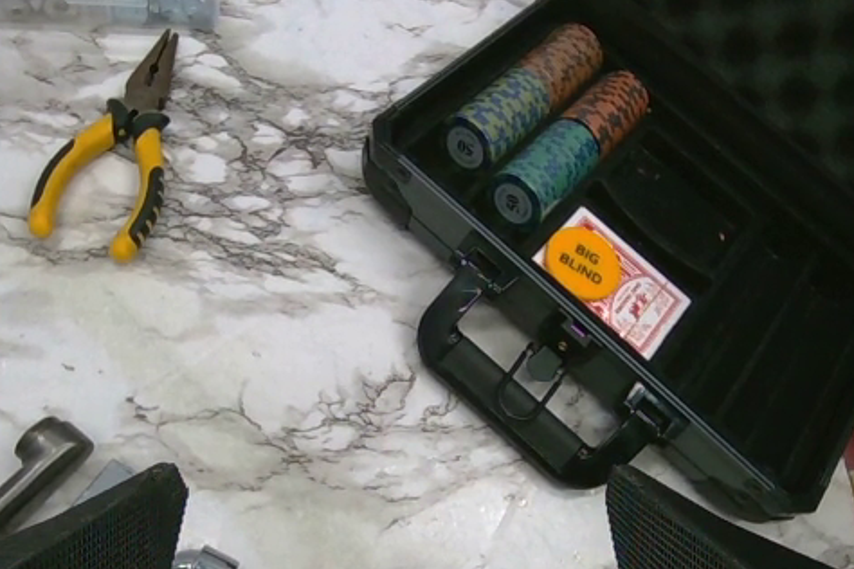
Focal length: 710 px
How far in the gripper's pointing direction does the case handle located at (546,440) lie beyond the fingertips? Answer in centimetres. 14.3
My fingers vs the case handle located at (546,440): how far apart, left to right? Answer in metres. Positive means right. +0.072
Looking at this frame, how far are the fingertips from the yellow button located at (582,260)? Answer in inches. 11.9
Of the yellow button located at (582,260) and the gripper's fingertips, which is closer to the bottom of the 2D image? the gripper's fingertips
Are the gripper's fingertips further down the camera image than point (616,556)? no
